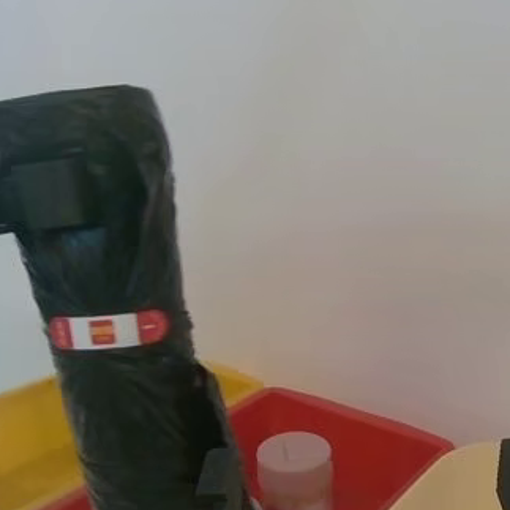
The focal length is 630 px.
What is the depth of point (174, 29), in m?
0.602
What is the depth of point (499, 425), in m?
0.510
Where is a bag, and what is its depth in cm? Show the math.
Pixel: (111, 340)
Opposite edges: (51, 342), (184, 306)
Apparent span = sqrt((184 - 51)^2 + (342 - 306)^2) = 138 px
Real span ≈ 4.3 cm
Distance from the camera = focal length * real span / apparent span = 630 * 4.3 / 138 = 19.6 cm
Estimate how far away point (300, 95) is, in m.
0.538
